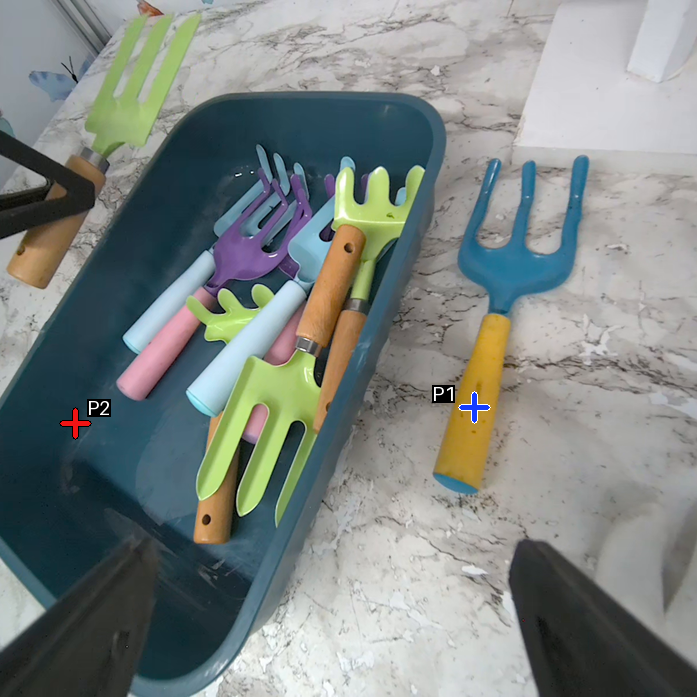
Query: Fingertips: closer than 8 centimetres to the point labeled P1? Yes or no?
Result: no
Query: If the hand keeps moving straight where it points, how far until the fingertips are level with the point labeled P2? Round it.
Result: 20 centimetres
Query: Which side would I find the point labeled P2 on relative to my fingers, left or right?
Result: left
